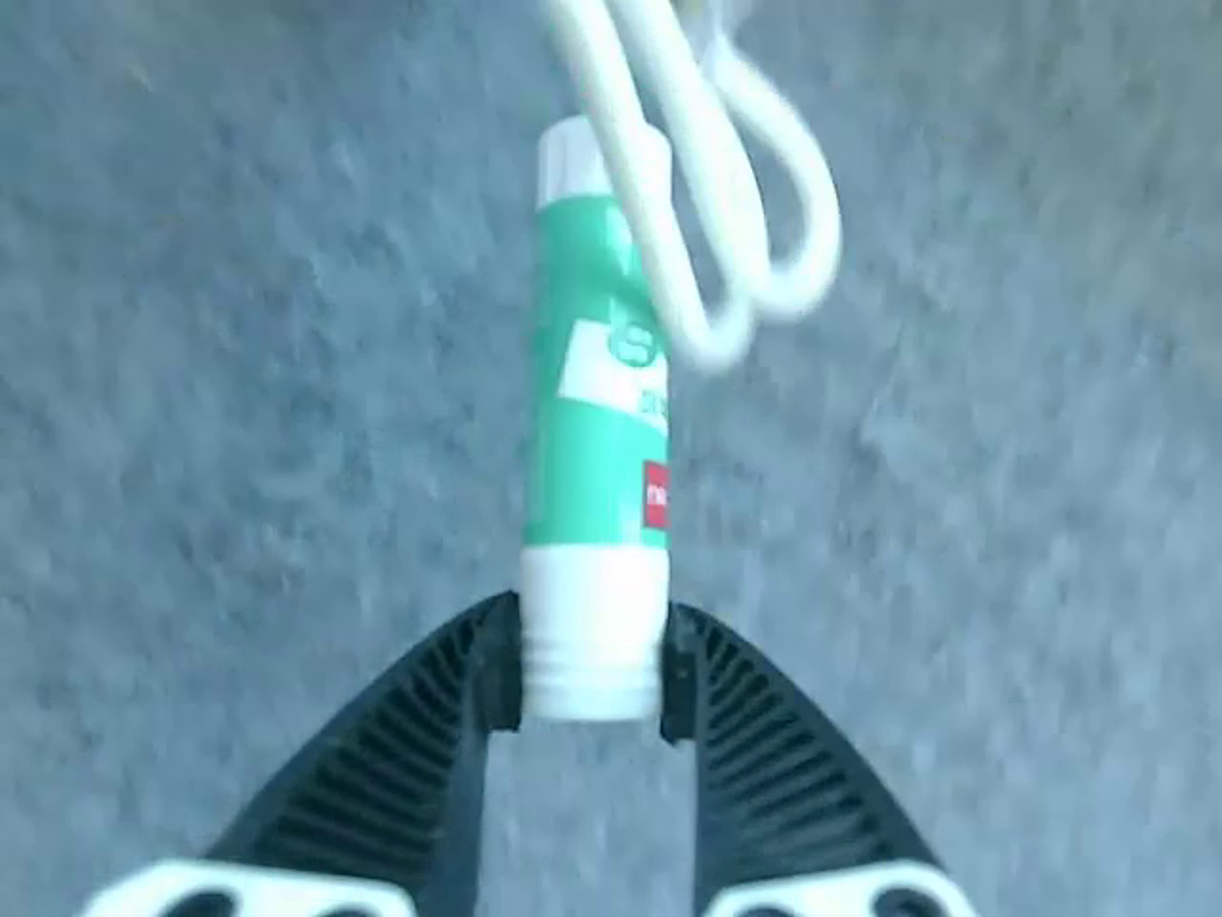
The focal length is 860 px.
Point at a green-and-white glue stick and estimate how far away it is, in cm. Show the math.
Location: (596, 564)
Edge pixels: (535, 419), (667, 419)
Size in pixels = 667 − 535 = 132 px
Actual size ≈ 1.9 cm
Distance from the camera = focal length × actual size ÷ size in pixels = 860 × 1.9 ÷ 132 = 12.4 cm
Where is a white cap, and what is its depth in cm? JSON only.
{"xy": [569, 157], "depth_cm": 12.9}
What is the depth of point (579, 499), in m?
0.118
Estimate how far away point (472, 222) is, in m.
0.207
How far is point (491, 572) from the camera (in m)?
0.197
